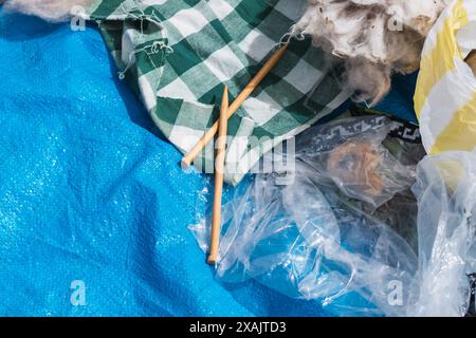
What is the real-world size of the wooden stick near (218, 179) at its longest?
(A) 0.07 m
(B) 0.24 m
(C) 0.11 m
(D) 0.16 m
(B)
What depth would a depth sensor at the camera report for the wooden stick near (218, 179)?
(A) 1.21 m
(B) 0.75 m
(A)
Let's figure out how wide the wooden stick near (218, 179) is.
0.01 m
